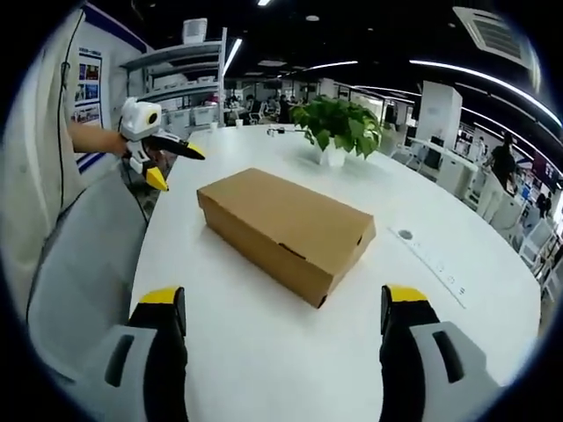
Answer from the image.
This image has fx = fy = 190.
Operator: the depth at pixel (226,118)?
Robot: It's 196.7in away.
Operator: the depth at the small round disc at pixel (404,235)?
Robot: It's 15.1in away.
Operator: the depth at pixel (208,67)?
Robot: It's 101.8in away.
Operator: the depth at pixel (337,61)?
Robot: It's 169.8in away.
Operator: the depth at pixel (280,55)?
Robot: It's 174.5in away.
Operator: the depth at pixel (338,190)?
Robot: It's 22.2in away.
